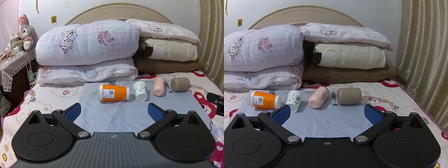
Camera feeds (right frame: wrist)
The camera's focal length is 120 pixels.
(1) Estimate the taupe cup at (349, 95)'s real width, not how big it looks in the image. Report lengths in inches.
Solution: 3.0
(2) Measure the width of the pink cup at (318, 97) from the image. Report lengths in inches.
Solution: 2.3
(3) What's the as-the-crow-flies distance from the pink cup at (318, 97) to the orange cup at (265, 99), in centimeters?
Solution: 22.8
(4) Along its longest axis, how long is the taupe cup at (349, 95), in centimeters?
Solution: 11.2
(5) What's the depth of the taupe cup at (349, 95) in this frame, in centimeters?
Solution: 49.5
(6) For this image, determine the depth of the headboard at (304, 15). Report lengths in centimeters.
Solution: 91.4
